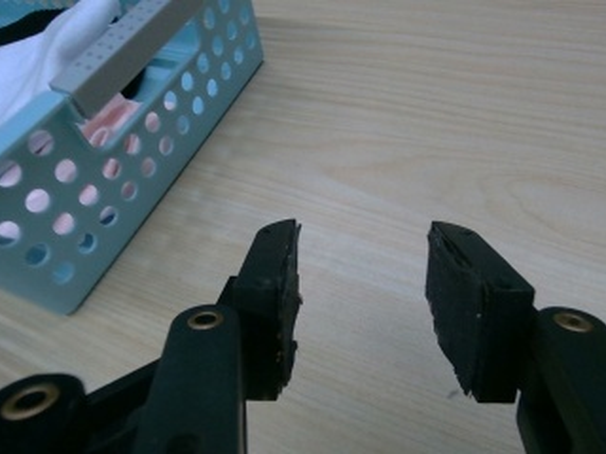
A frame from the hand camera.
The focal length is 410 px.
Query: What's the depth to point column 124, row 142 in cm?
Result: 18.0 cm
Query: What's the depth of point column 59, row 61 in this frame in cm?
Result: 22.7 cm
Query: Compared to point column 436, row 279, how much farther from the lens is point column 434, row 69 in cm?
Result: 15.1 cm
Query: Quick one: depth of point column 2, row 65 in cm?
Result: 25.4 cm
